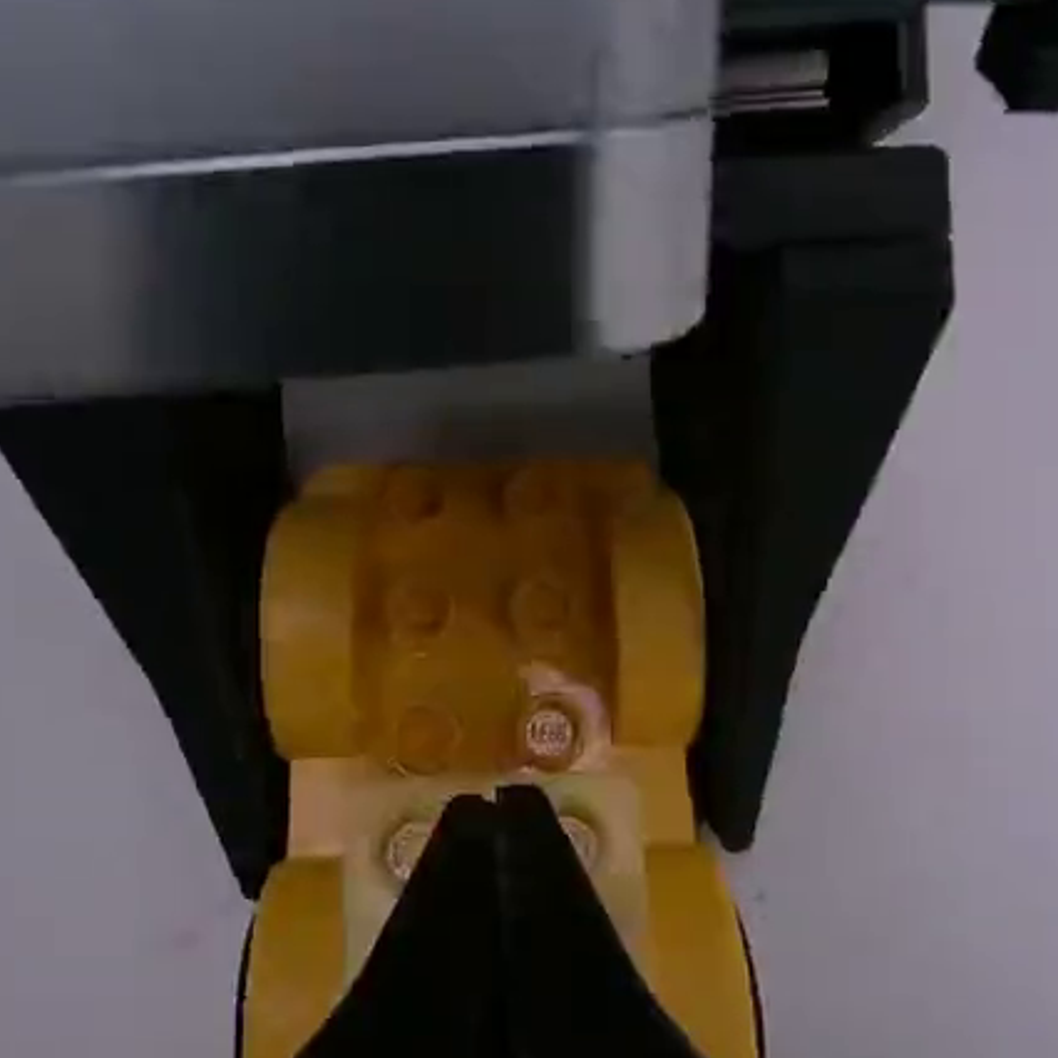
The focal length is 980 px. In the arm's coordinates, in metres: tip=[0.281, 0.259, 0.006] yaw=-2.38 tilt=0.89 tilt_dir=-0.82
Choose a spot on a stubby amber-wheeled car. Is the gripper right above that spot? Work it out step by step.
Stubby amber-wheeled car: pixel (480, 666)
Going straight down, the gripper lands at: (501, 877)
Offset right in the picture ≈ -0.002 m
Offset up in the picture ≈ 0.021 m
Picture right, in the arm's axes = (cos(yaw), sin(yaw)) = (cos(-2.38), sin(-2.38)) = (-0.724, -0.690)
Picture up, in the arm's axes = (-sin(yaw), cos(yaw)) = (0.690, -0.724)
Move = offset right * picture right + offset up * picture up = -0.002 * (-0.724, -0.690) + 0.021 * (0.690, -0.724) = (0.016, -0.014) m
Target = tip + move = (0.281, 0.259) + (0.016, -0.014) = (0.297, 0.245) m
Distance to move = sqrt(0.016^2 + (-0.014)^2) = 0.021 m
Lined up (within 0.02 m)? 0.021 >= 0.02, so no
